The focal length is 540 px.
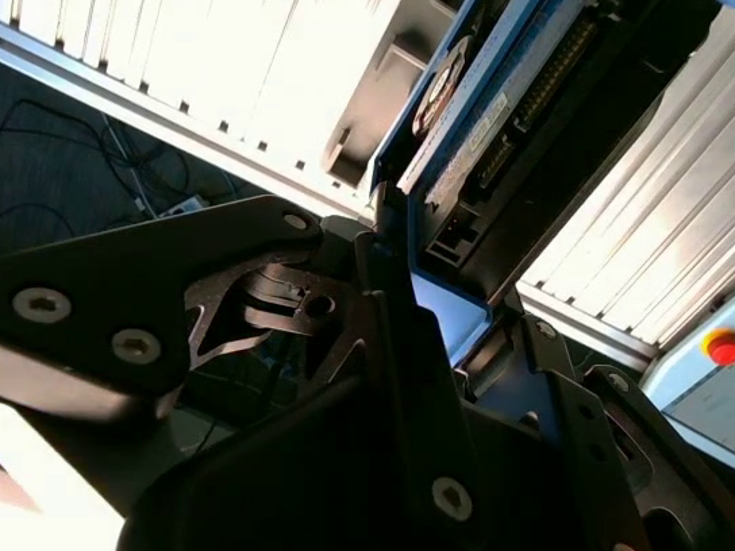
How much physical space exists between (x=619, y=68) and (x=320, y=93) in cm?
41.0

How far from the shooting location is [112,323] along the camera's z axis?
0.073 metres

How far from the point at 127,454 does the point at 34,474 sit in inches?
0.49

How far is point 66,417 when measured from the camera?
6.9cm

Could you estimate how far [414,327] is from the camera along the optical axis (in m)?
0.095

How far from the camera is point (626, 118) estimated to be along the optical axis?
110 mm

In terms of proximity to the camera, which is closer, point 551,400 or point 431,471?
point 431,471

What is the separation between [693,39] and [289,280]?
0.094 metres

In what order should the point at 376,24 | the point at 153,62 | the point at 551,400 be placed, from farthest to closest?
1. the point at 153,62
2. the point at 376,24
3. the point at 551,400

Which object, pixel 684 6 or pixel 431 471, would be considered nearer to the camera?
pixel 431 471

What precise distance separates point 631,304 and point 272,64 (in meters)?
0.439

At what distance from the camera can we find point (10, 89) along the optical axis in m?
1.352

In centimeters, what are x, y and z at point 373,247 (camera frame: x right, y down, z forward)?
(0.1, -0.6, 11.9)

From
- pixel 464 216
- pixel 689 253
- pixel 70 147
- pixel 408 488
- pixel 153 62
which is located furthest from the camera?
pixel 70 147

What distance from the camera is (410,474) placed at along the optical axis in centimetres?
6.8

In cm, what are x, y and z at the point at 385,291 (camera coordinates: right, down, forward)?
(0.4, 0.3, 10.3)

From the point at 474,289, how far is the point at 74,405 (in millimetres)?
91

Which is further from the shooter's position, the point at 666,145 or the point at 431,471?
the point at 666,145

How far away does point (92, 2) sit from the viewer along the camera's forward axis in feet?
1.519

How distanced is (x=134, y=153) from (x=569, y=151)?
4.877ft

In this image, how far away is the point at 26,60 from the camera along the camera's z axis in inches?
19.46

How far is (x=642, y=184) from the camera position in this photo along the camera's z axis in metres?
0.496

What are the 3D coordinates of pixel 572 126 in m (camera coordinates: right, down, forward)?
(0.044, -0.032, 0.113)
